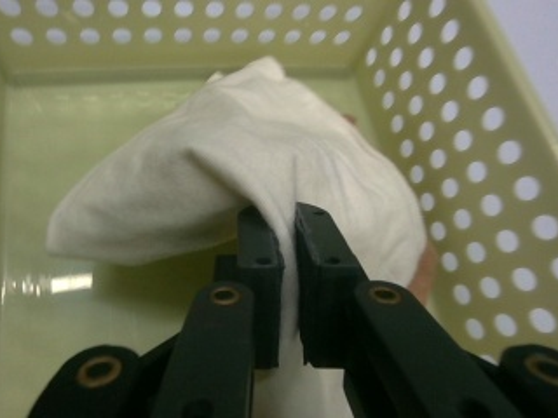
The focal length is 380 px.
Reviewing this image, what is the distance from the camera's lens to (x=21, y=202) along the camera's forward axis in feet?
0.516

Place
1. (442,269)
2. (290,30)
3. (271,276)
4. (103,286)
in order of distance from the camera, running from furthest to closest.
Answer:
(290,30), (442,269), (103,286), (271,276)

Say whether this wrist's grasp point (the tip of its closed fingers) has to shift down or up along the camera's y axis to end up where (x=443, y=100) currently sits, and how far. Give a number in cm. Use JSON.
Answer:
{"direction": "up", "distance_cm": 5.6}

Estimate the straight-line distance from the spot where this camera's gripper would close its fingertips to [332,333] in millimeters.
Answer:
40

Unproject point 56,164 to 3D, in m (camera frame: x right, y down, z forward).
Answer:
(-0.104, -0.021, 0.168)

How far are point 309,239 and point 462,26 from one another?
13.1 centimetres

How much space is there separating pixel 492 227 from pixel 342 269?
0.109m

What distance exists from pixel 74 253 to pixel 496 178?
0.530 ft

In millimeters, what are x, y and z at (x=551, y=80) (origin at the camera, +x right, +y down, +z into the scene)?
(198, -94, 291)

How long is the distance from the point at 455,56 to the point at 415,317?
0.461ft

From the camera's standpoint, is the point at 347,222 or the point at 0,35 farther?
the point at 0,35

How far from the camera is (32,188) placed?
16.1 cm

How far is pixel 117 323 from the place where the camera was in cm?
15.0

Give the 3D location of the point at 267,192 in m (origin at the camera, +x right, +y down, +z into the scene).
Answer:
(-0.003, -0.004, 0.099)

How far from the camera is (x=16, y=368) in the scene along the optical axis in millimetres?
134

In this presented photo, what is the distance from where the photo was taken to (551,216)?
13.7cm

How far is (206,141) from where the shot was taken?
4.12 inches

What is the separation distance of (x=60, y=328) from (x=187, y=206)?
0.280 ft

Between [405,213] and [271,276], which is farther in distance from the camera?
[405,213]

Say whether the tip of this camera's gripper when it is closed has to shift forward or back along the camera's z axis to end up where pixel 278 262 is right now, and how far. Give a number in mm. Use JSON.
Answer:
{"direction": "back", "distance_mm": 35}

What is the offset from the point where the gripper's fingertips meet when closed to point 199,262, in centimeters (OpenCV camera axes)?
(-3.7, 1.6, 5.6)

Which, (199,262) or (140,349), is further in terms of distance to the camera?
(199,262)

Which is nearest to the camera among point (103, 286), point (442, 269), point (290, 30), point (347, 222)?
point (347, 222)

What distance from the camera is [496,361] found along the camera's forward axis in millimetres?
161

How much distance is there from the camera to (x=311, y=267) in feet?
0.266

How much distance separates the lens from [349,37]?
218 millimetres

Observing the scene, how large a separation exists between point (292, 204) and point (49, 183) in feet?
0.401
